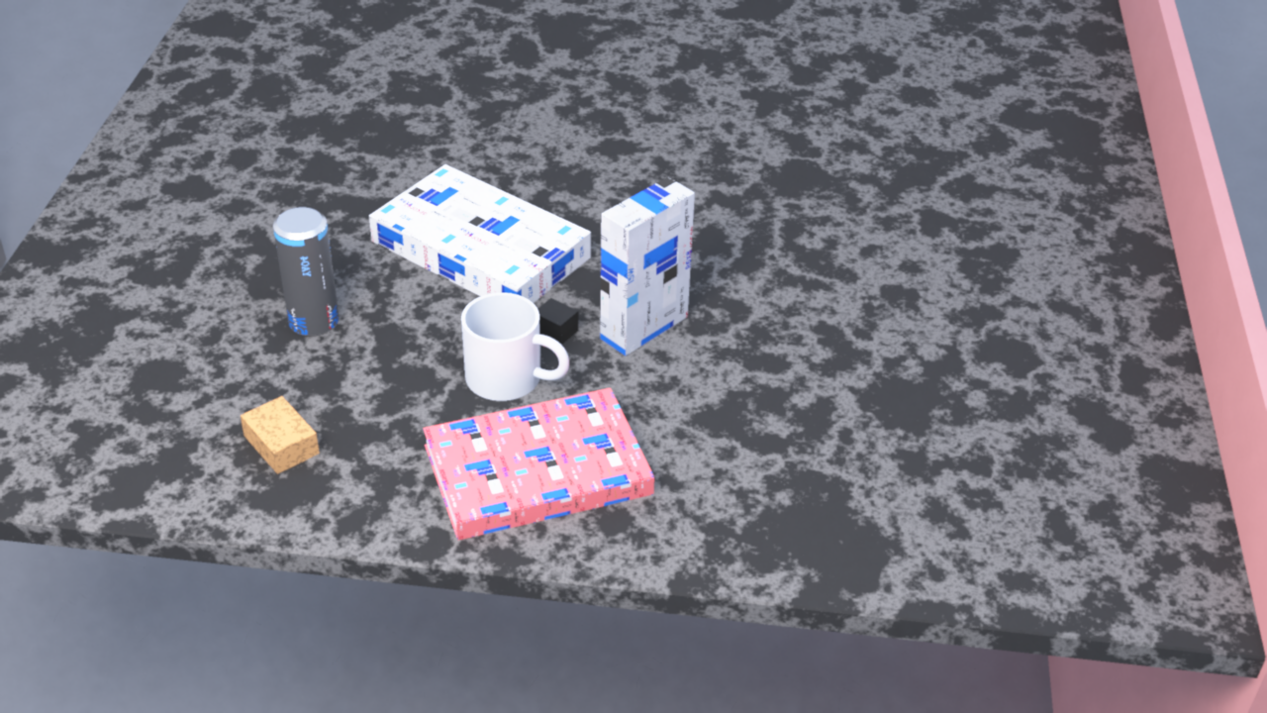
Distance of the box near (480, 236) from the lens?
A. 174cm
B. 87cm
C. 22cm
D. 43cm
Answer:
A
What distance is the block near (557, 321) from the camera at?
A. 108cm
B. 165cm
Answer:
B
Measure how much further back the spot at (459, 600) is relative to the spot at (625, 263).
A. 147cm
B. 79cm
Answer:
B
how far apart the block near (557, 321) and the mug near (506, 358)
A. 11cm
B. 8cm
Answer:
A
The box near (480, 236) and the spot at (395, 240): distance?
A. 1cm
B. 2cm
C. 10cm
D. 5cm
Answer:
C
